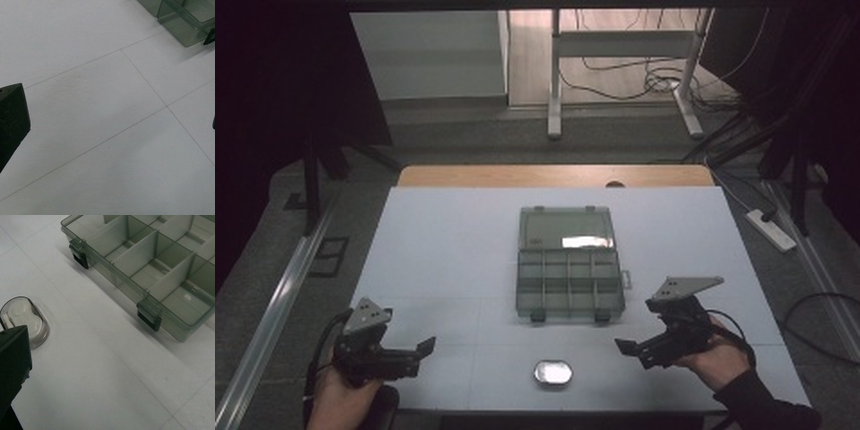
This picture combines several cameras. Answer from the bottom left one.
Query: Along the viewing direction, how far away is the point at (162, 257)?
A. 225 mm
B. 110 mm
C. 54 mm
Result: A
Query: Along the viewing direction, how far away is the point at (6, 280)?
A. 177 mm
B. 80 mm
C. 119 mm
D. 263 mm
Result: D
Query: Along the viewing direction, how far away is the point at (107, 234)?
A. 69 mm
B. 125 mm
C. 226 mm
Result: C
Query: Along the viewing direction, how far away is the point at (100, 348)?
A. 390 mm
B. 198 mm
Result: B
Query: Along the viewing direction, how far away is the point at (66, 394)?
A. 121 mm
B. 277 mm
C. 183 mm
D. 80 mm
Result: C
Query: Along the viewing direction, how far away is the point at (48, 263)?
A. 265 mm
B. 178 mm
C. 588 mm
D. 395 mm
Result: A
